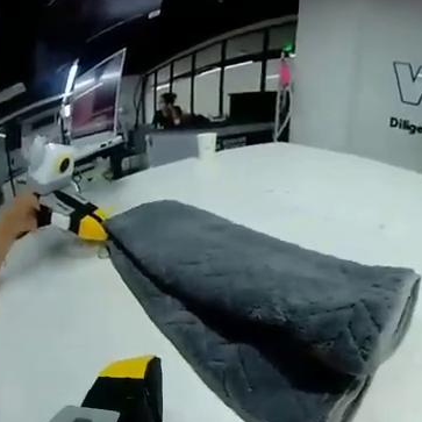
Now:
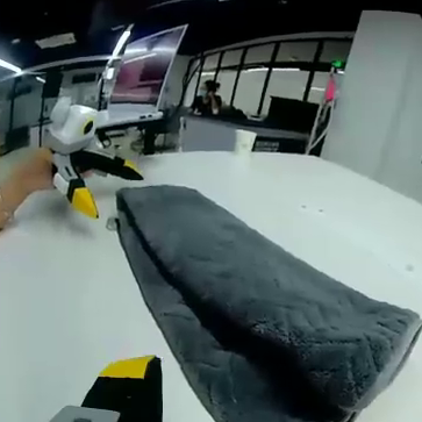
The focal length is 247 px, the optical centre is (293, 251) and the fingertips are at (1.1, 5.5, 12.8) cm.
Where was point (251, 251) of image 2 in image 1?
[239, 245]
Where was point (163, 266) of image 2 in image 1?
[158, 279]
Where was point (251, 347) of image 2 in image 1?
[253, 334]
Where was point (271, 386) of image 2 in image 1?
[280, 368]
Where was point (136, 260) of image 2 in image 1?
[132, 280]
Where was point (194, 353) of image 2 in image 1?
[204, 354]
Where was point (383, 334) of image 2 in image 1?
[378, 294]
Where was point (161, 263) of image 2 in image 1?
[155, 277]
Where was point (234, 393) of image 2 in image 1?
[248, 383]
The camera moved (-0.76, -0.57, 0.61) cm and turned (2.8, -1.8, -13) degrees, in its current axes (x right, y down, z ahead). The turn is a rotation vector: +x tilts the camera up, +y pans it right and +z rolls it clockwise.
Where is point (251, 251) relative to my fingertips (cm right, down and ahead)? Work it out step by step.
Same point in image 1: (239, 245)
Lens distortion: small
Corrected for the turn = (239, 245) rotated by (-2.8, 1.8, 13) degrees = (248, 246)
Disparity in y = 246 - 251 = -5 px, too small to triangulate
Depth: about 23.3 cm
Right of the camera = (x - centre x) * depth / focal length = (251 - 293) * 23.3 / 247 = -4.0 cm
Down from the camera = (y - centre y) * depth / focal length = (251 - 251) * 23.3 / 247 = 0.0 cm
From the fingertips = (right, down, depth) - fingertips = (-4.0, 0.0, 23.3) - (1.1, 5.5, 12.8) = (-5.1, -5.5, 10.5) cm
Between the fingers? no
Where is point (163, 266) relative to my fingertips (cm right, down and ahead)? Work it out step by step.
Same point in image 1: (158, 279)
Lens distortion: too large to triangulate
Depth: about 20.1 cm
Right of the camera: about -11.7 cm
Down from the camera: about 1.3 cm
From the fingertips = (right, down, depth) - fingertips = (-11.7, 1.3, 20.1) - (1.1, 5.5, 12.8) = (-12.8, -4.2, 7.3) cm
Between the fingers? no
